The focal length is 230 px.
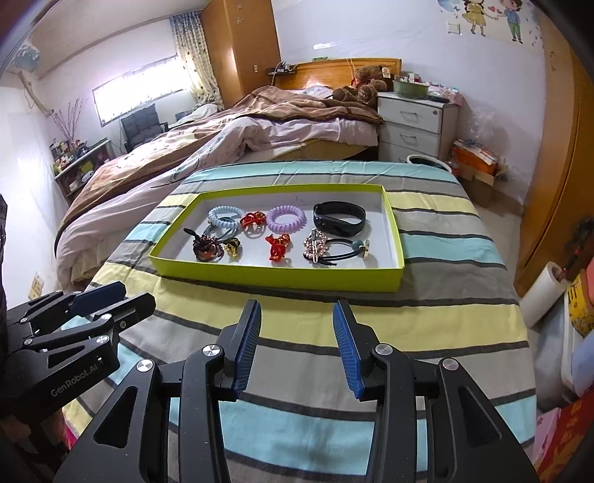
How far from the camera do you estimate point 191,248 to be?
0.288 metres

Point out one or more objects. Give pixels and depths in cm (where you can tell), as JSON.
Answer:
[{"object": "striped tablecloth", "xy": [427, 316], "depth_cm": 17.6}, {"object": "purple coil tie", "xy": [287, 217]}, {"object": "paper roll", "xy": [544, 294]}, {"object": "black band", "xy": [339, 219]}, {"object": "rhinestone clip", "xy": [316, 243], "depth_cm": 25.1}, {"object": "lime-green tray", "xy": [282, 277], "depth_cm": 20.7}]

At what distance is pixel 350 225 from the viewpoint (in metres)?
0.253

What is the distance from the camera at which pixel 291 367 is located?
16.4cm

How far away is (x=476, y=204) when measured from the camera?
3.558 feet

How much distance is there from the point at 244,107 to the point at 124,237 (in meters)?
1.845

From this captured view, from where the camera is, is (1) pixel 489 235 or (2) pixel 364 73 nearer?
(1) pixel 489 235

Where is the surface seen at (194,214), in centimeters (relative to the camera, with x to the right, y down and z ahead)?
(-15.6, -5.4, 32.7)

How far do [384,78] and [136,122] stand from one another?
253.0 cm

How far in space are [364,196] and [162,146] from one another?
146.1cm

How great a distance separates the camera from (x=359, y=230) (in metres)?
0.258

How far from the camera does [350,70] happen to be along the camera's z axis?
4.531ft

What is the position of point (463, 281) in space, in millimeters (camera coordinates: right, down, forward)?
(176, 33, 190)

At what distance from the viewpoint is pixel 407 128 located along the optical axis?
3.329ft

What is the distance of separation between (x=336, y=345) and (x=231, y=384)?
125 mm

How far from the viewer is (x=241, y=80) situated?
1.856 metres

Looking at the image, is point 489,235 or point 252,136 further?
point 252,136

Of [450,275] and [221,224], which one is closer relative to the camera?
[450,275]
